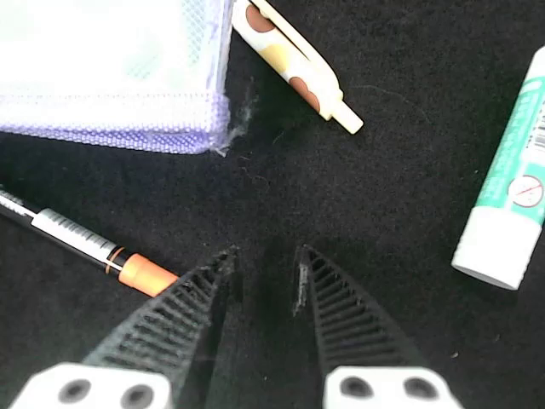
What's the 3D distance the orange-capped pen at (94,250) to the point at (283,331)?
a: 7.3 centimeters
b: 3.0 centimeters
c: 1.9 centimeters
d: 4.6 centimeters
a
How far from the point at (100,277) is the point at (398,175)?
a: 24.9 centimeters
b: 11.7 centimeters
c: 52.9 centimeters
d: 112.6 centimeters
b
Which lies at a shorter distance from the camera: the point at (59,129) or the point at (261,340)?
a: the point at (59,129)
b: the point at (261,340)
a
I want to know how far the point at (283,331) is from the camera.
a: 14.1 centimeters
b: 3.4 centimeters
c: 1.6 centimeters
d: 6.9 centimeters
a
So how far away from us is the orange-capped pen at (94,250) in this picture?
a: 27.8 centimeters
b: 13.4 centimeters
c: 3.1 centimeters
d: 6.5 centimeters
b
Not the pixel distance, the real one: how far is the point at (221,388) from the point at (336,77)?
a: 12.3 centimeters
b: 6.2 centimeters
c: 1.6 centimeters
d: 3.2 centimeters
a
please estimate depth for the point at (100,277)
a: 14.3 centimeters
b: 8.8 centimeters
a
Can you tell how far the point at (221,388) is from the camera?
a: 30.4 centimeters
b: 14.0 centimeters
b
